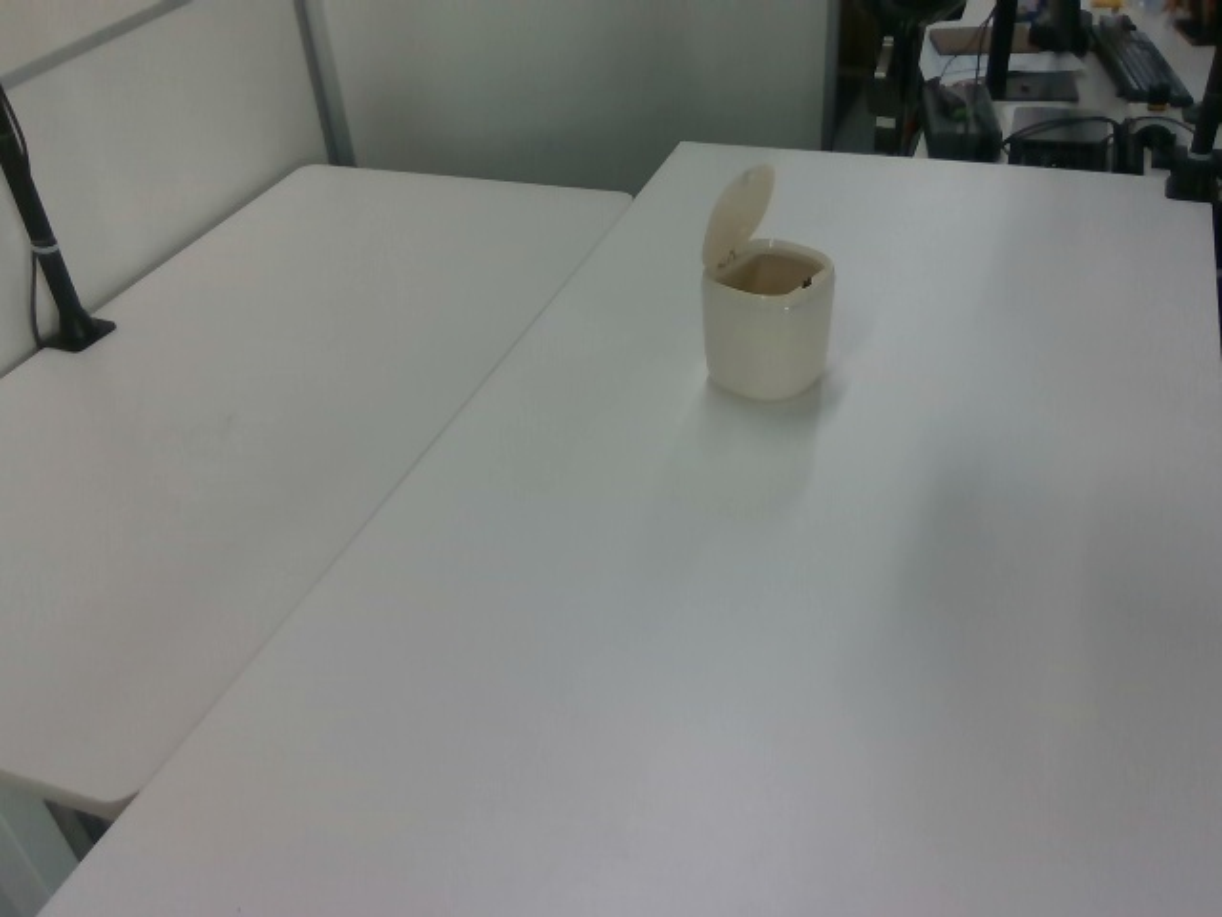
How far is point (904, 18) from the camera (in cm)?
93.8
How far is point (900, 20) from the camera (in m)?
0.94
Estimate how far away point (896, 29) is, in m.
0.94
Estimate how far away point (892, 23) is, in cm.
94.2
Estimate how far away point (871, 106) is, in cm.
98.8
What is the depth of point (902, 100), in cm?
100.0
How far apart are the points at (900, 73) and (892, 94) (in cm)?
3.0
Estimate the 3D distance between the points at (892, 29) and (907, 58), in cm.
3.7
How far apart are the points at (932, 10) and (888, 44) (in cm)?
4.2
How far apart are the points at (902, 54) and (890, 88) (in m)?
0.03
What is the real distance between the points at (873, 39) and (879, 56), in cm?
2.6
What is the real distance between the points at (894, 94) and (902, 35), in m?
0.05
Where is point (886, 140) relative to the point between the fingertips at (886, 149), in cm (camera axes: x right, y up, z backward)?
-0.4, 0.4, 1.9
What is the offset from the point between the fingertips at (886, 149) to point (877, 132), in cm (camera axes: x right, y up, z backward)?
-1.2, 1.2, 1.4
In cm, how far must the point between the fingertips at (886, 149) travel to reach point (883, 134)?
2.5
